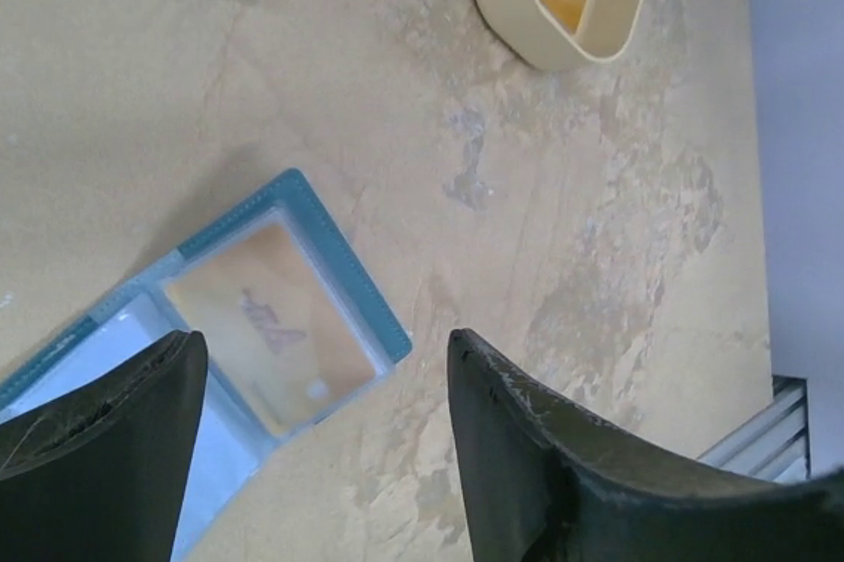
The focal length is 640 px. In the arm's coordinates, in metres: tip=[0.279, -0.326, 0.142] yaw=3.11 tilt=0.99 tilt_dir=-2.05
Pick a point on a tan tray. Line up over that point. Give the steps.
Tan tray: pixel (521, 20)
Where the gripper would land: (162, 305)
Gap right in the picture ≈ 0.183 m
Gap up in the picture ≈ 0.146 m
Picture right, in the arm's axes = (cos(yaw), sin(yaw)) = (cos(3.11), sin(3.11)) = (-1.000, 0.032)
Picture up, in the arm's axes = (-sin(yaw), cos(yaw)) = (-0.032, -1.000)
Move = gap right × picture right + gap up × picture up = 0.183 × (-1.000, 0.032) + 0.146 × (-0.032, -1.000) = (-0.188, -0.140) m
New position = tip + move = (0.279, -0.326) + (-0.188, -0.140) = (0.091, -0.466) m
Distance to move = √((-0.188)² + (-0.140)²) = 0.234 m
Lined up before moving (within 0.02 m)? 0.234 ≥ 0.02, so no
